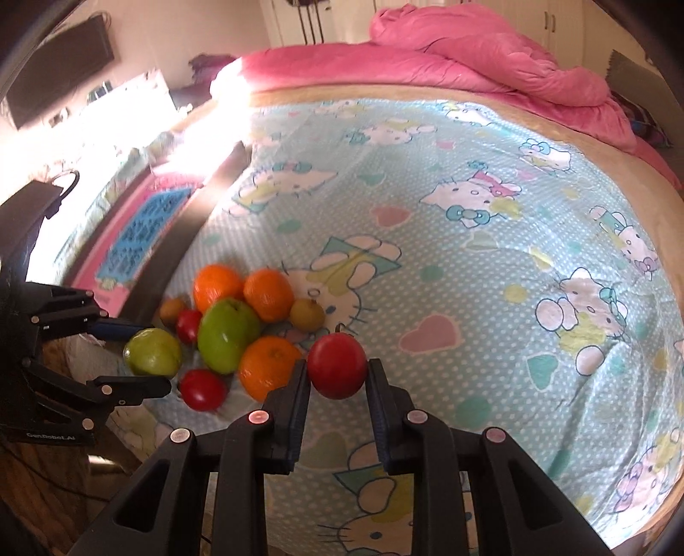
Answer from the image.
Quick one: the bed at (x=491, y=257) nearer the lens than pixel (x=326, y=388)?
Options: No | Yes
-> No
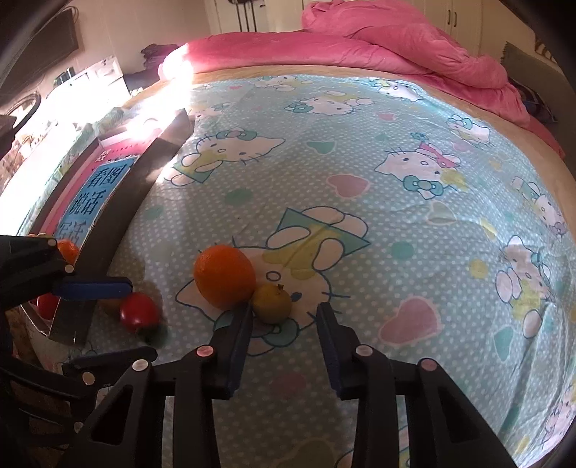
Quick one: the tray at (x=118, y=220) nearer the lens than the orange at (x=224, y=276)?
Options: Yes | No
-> No
